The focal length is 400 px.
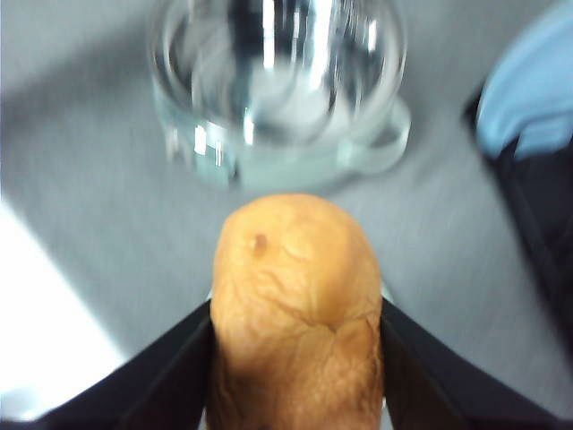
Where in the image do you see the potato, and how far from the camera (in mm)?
[295, 313], 93 mm

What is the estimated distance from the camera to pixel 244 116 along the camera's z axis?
47.0cm

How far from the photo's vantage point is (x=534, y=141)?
0.479 metres

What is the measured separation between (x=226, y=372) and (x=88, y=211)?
16.27 inches

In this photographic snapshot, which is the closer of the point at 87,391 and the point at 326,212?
the point at 87,391

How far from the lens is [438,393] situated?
0.075 metres

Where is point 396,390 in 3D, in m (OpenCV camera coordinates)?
(0.024, 0.042, 0.097)

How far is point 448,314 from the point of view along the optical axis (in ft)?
1.443

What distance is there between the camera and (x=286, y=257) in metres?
0.100

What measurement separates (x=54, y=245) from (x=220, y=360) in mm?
413

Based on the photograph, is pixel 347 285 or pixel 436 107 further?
pixel 436 107

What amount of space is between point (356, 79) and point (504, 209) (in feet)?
0.761

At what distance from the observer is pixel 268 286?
3.82 inches

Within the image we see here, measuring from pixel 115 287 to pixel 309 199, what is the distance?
1.228 ft

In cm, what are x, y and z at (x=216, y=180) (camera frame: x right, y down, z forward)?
(-9.0, -3.9, 46.9)

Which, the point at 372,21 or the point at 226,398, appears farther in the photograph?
the point at 372,21

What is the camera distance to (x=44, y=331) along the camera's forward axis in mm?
413

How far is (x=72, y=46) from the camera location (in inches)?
20.02
